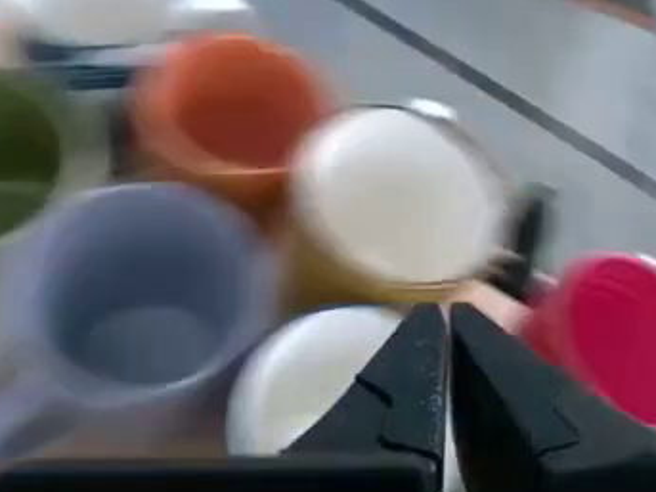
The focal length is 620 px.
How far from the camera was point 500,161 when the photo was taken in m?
1.708

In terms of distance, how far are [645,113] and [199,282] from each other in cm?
213.0

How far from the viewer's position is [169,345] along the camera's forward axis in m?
0.298

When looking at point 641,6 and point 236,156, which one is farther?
point 641,6

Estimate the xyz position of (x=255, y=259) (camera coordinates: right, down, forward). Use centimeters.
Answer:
(-2.8, 0.5, 25.0)

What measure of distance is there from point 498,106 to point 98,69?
1698mm

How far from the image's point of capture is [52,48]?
10.99 inches

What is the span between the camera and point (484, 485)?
80 millimetres

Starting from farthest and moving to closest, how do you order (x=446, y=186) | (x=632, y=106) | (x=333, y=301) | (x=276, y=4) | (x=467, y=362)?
(x=632, y=106) → (x=276, y=4) → (x=446, y=186) → (x=333, y=301) → (x=467, y=362)

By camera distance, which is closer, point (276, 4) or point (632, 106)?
point (276, 4)

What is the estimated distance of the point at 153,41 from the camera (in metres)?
0.287

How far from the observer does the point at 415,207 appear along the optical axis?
0.255m

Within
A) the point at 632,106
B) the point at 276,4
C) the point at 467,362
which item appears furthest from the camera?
the point at 632,106

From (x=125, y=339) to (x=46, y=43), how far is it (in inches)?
5.40

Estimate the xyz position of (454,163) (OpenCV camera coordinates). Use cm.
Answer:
(5.7, -3.7, 27.4)

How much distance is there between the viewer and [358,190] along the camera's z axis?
25.5 cm

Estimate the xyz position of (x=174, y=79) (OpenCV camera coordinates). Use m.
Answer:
(-0.071, -0.078, 0.295)

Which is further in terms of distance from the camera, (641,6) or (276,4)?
(641,6)

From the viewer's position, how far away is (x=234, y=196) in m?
0.275

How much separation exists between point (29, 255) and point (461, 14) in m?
2.043

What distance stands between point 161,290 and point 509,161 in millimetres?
1573

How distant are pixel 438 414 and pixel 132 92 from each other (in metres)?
0.268

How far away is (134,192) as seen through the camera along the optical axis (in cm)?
25.1
